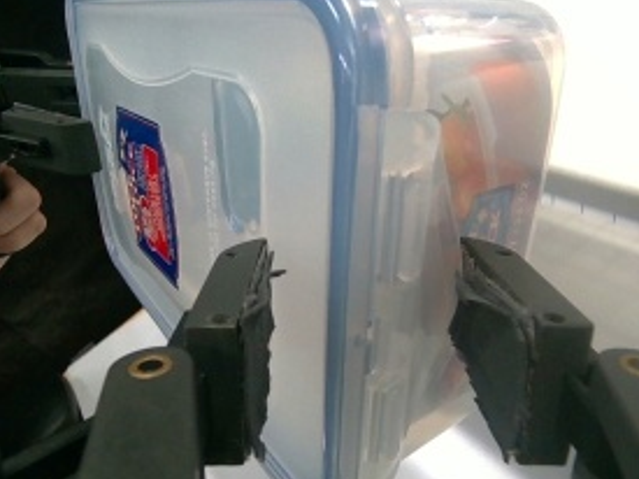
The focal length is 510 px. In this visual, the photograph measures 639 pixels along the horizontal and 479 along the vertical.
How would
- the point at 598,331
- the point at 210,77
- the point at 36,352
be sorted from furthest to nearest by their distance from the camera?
the point at 36,352 → the point at 598,331 → the point at 210,77

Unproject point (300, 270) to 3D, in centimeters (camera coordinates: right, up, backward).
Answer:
(-0.4, -0.7, -11.4)

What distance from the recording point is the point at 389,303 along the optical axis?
0.103 metres

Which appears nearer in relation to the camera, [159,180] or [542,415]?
[542,415]

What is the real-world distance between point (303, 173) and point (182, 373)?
0.051 metres

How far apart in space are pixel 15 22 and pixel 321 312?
122.5cm

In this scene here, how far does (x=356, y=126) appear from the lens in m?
0.087

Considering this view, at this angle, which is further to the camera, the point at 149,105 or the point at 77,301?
the point at 77,301

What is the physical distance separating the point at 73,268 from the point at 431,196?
4.221 ft

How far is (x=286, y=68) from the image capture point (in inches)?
3.83

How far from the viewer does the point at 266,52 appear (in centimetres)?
10.5

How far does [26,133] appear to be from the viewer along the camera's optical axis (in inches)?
8.44

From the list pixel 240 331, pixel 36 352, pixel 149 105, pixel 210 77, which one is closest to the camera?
pixel 240 331

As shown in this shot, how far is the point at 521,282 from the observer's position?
0.282 feet

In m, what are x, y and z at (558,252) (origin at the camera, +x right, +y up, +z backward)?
(0.179, -0.010, -0.376)

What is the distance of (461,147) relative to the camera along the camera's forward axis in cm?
10.6

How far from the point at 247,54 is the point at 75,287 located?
1264 millimetres

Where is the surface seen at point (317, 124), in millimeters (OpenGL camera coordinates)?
(0, 21, -93)

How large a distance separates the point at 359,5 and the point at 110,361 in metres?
0.509

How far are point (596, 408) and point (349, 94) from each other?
0.060m

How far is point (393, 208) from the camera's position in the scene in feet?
0.307

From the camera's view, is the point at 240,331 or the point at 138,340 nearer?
the point at 240,331

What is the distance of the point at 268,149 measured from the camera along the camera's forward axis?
120 millimetres
